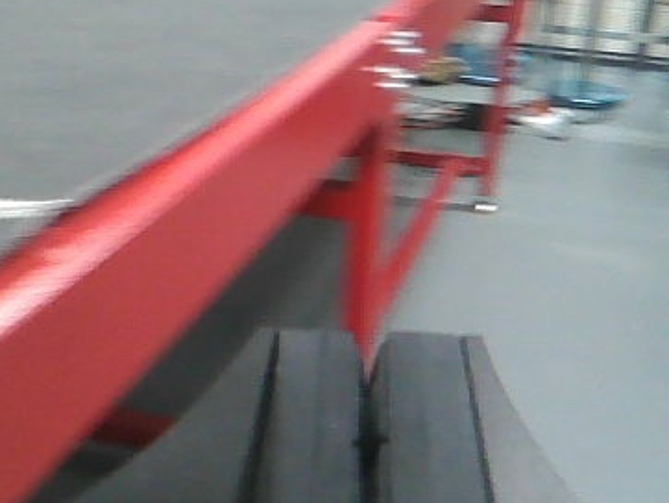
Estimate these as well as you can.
How far from the camera would you say the point at 26,400 is? Roughly is fine.
Answer:
0.4 m
Can you tell how far the point at 533,315 is from the camera? Roughly is fine.
Answer:
2.1 m
Depth of the point at 496,269 from the viewer? Roughly is fine.
Answer:
2.2 m
How long would a straight line from the point at 660,330 to the point at 662,463 be? Roughly is fine.
Answer:
0.5 m
Guess how far the point at 156,219 is from the lens. Roughly is fine.
Answer:
0.5 m
Say the depth of the point at 409,343. Roughly is fine.
Answer:
0.1 m
What's the length of the vector from the point at 409,343 to the point at 26,400? Roughly is fine.
Answer:
0.3 m
Let me check the distance from the point at 533,315 to the point at 156,219. Roughly is fine.
Answer:
1.7 m
